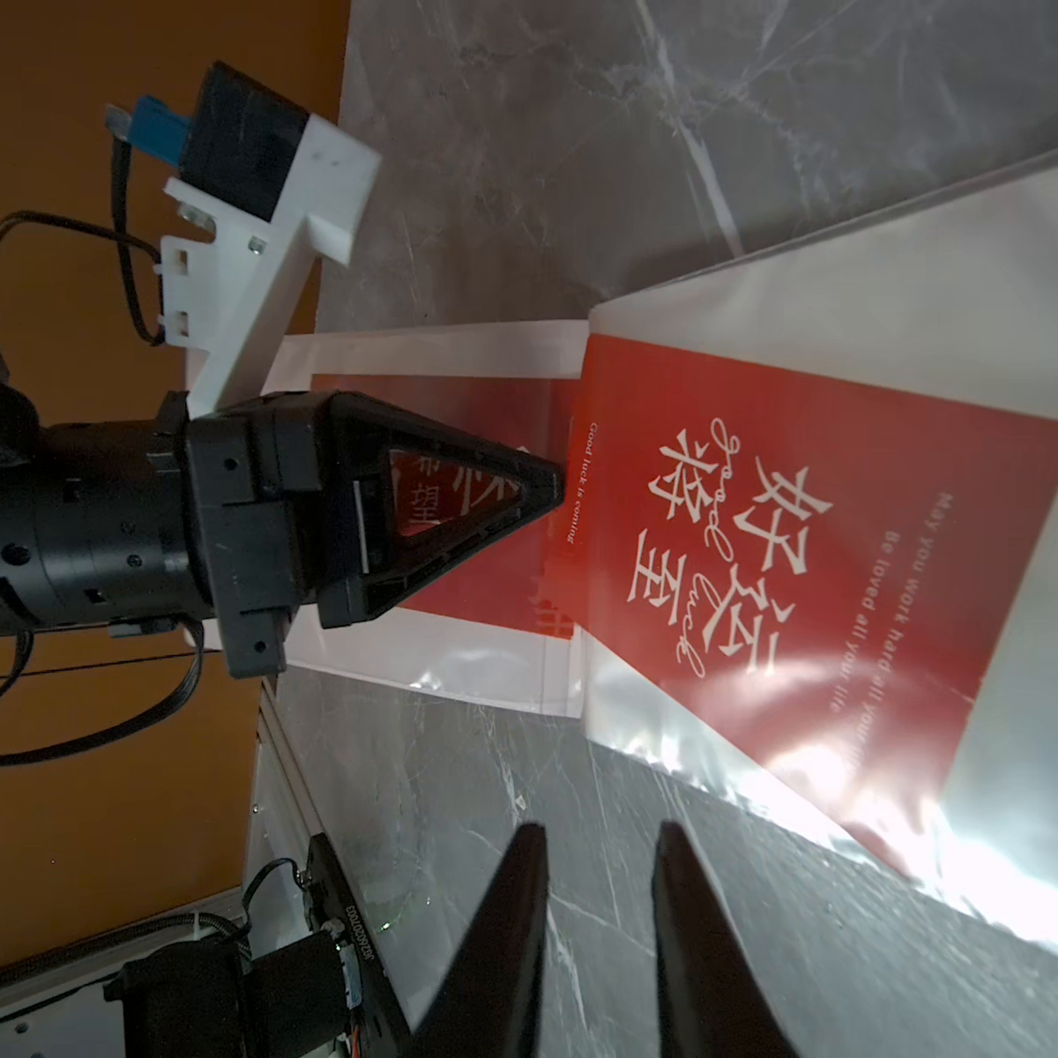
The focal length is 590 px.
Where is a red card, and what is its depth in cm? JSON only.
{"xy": [793, 538], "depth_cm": 15.7}
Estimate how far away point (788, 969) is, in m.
0.178
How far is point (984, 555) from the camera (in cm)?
13.0
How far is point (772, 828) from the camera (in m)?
0.183
